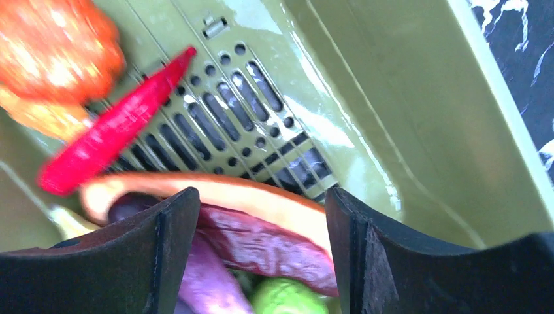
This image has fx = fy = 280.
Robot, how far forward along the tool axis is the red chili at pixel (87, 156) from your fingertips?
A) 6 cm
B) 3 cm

A

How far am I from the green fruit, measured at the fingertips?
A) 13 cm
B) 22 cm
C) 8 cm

A

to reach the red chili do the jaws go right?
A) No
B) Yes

A

